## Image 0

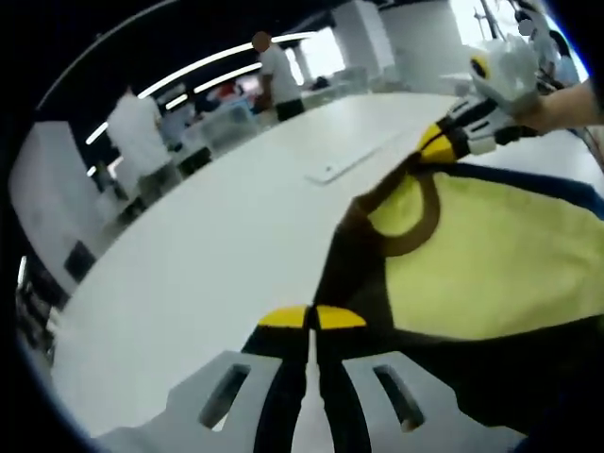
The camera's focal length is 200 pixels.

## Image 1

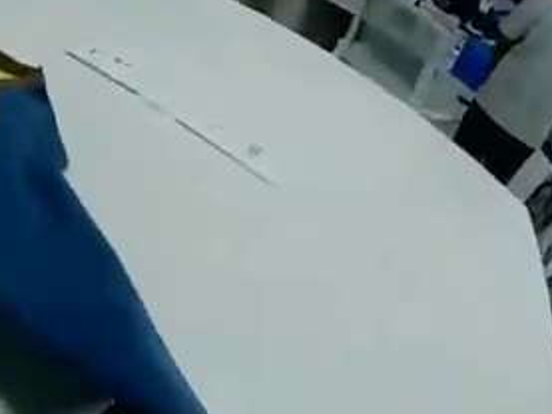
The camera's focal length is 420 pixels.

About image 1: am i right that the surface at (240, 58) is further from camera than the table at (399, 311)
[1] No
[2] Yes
[2]
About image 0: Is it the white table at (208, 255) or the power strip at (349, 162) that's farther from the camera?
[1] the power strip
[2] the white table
[1]
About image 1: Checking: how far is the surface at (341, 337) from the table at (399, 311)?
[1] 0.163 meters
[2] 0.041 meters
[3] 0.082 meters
[3]
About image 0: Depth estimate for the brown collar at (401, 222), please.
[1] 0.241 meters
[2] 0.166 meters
[2]
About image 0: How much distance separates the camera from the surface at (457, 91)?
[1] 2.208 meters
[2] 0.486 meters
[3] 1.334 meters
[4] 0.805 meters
[3]
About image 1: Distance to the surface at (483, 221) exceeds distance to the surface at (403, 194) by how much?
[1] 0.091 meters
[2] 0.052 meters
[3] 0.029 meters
[1]
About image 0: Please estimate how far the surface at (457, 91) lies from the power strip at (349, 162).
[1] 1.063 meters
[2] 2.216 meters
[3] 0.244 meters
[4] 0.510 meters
[2]
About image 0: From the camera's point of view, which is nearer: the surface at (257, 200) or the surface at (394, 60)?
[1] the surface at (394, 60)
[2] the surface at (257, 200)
[2]
